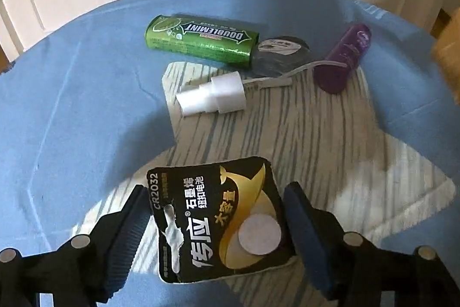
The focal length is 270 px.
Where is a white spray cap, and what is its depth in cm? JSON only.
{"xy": [213, 96], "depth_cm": 14.5}
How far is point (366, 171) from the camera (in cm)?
13.1
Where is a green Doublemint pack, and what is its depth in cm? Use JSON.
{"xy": [202, 38], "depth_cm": 17.5}
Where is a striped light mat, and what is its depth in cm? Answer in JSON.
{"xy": [288, 137], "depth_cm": 14.5}
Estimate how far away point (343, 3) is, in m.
0.244
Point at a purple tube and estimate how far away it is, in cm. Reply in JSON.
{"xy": [344, 57], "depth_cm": 15.7}
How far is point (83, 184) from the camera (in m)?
0.125
